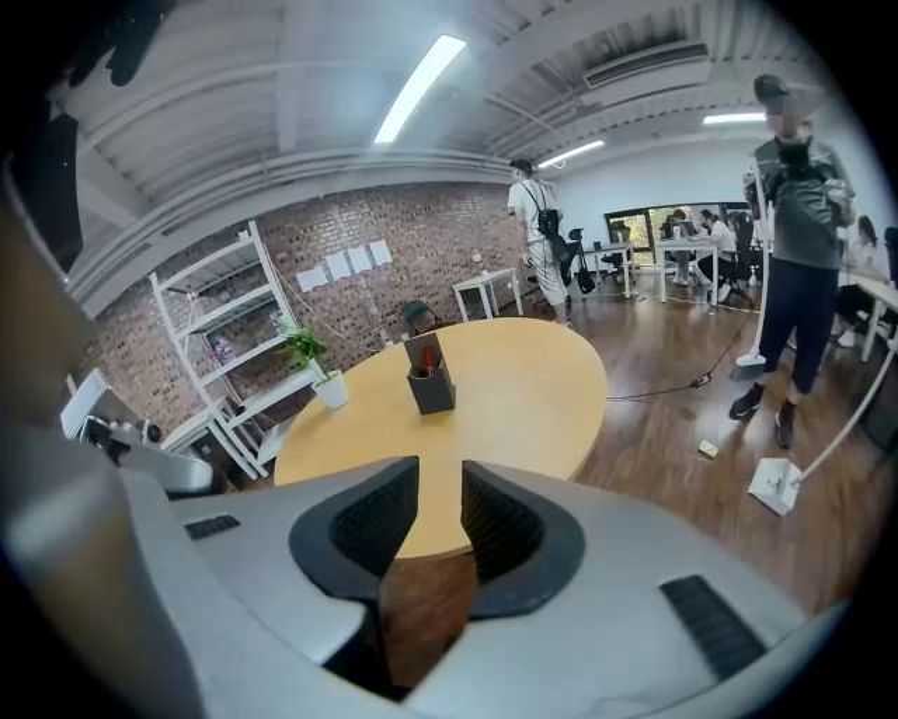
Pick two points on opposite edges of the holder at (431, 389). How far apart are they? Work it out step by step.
Actual size ≈ 8.6 cm
Edges: (409, 382), (446, 369)
Size in the image = √((446 - 409)² + (382 - 369)²) = 39 px
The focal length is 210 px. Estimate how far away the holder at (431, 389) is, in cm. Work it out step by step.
Depth = focal length × actual size / size in the image = 210 × 8.6 / 39 = 46.3 cm
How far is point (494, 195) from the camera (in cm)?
326.6
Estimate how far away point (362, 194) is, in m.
2.112
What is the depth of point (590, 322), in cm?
223.1
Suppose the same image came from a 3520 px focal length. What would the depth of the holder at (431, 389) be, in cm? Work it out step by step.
Depth = focal length × actual size / size in the image = 3520 × 8.6 / 39 = 776.2 cm
